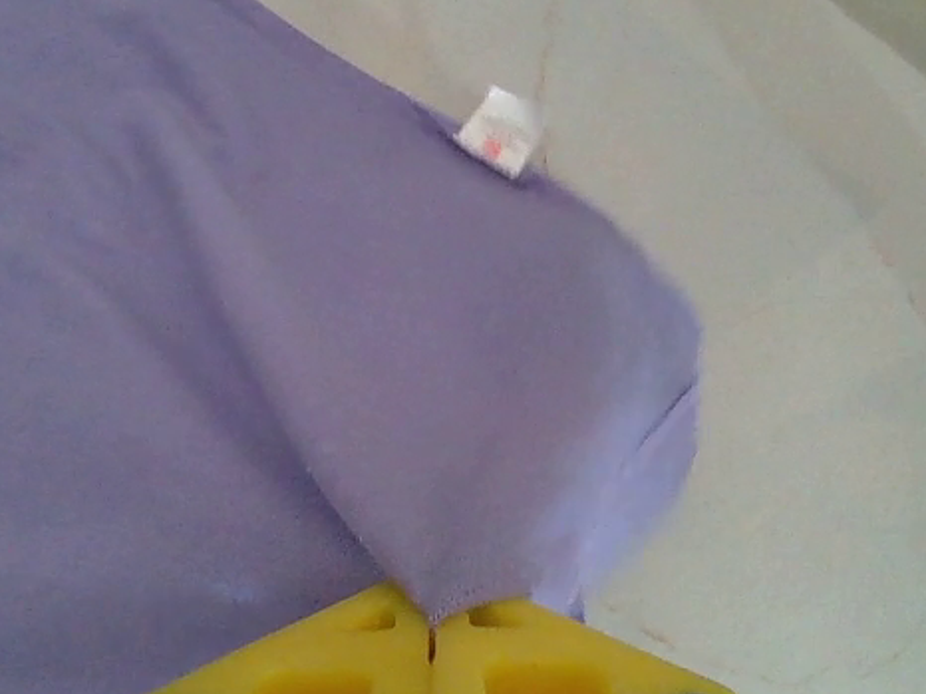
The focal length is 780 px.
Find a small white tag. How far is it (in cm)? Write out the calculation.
Location: (501, 132)
Endpoints: (474, 112), (535, 149)
Size in the image = √((535 - 474)² + (149 - 112)²) = 71 px
Physical size ≈ 3.1 cm
Depth = focal length × physical size / size in the image = 780 × 3.1 / 71 = 34.1 cm
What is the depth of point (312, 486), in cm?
25.4
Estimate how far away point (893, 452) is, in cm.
33.9
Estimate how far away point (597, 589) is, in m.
0.270
